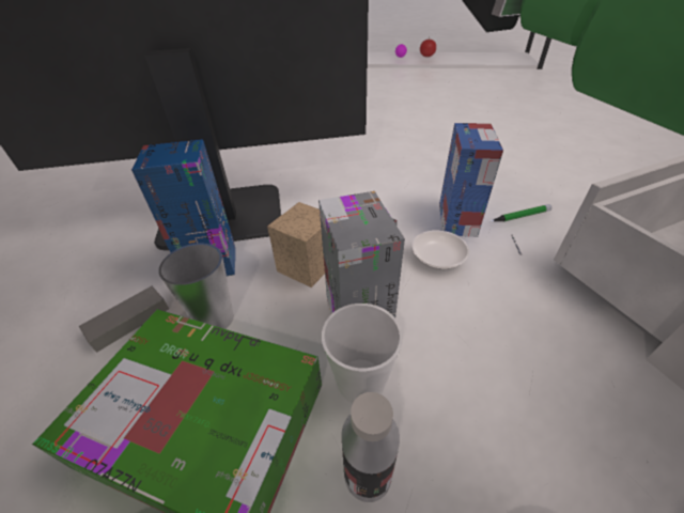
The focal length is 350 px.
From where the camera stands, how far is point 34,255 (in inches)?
23.48

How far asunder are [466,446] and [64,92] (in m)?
0.68

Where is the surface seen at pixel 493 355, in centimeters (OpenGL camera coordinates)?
(18.6, -12.1, -43.1)

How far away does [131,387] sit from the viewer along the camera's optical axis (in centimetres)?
34.6

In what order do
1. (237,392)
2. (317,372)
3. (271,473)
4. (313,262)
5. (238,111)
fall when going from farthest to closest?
(238,111) → (313,262) → (317,372) → (237,392) → (271,473)

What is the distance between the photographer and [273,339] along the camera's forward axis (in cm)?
45.8

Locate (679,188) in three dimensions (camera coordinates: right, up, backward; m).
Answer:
(0.488, 0.098, -0.508)

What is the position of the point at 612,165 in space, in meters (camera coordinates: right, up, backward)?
(0.596, 0.201, -0.772)

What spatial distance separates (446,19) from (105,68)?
2291mm

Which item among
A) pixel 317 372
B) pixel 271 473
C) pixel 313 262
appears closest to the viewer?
pixel 271 473

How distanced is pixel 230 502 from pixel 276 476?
50 mm

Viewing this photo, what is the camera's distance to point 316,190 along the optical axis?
2.385ft

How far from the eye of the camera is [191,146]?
1.477 feet

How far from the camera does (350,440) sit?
262mm

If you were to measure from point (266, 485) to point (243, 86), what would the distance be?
0.51m

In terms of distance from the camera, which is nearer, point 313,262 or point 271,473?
point 271,473

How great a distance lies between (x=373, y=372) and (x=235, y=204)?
1.549 ft

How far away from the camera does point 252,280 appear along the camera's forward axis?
539mm

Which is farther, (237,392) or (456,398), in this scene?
(456,398)

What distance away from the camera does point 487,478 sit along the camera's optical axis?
1.096 ft

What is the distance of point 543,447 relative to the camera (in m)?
0.35

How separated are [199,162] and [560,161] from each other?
0.76 meters
